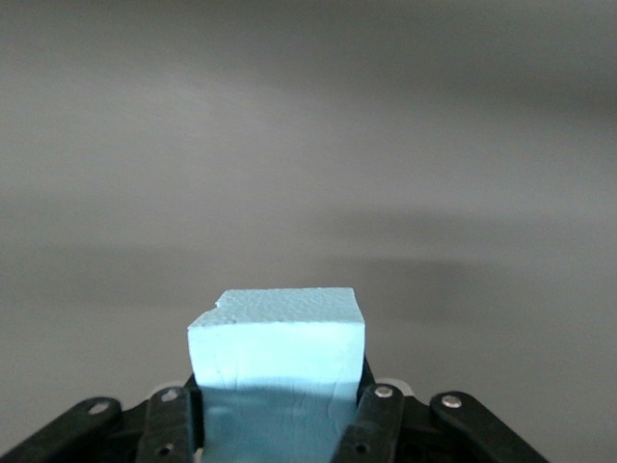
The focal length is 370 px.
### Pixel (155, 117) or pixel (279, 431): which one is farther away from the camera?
pixel (155, 117)

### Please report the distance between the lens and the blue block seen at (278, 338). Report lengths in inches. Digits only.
4.7

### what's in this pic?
A pale blue, foam-like block with a chipped corner sits between the black gripper fingers, against a plain grey background.

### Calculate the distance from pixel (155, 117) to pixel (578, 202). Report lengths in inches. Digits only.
17.6

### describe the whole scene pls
A light blue block with a rough top and a nick in its top left corner is between two black gripper fingers at the bottom of the view. The block's upper front is brightly lit and its lower part is in shadow. Behind it is a plain, blurry grey surface with some soft darker patches and no other objects in view.

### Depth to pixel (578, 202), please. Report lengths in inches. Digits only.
15.3

